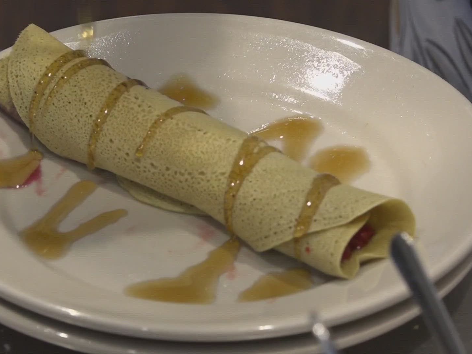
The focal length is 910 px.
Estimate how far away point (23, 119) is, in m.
0.42
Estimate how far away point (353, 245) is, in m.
0.36
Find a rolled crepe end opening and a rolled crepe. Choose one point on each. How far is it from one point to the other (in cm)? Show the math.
Rolled crepe end opening: at (382, 236), depth ~ 35.5 cm
Rolled crepe: at (185, 157), depth ~ 38.8 cm
Difference in the image plane ~ 8.4 cm
Depth difference = 38.8 - 35.5 = 3.3 cm
Total distance = sqrt(difference in the image plane**2 + depth difference**2) = sqrt(8.4**2 + 3.3**2) = 9.0 cm
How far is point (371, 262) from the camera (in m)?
0.34
